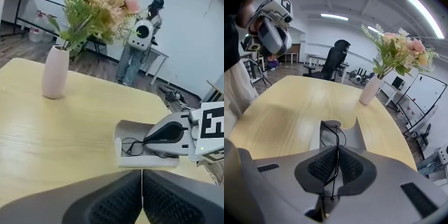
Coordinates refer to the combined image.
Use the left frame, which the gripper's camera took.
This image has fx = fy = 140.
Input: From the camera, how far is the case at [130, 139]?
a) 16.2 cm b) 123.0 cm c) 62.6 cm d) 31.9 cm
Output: d
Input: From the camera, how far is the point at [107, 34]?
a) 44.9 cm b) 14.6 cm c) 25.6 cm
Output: c
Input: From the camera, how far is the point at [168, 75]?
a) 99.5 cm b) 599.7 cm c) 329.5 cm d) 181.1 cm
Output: c
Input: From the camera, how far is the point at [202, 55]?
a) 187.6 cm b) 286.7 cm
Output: b
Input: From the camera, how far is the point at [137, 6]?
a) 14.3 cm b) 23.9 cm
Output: b
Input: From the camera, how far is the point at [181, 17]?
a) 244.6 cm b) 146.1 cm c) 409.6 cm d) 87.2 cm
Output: a
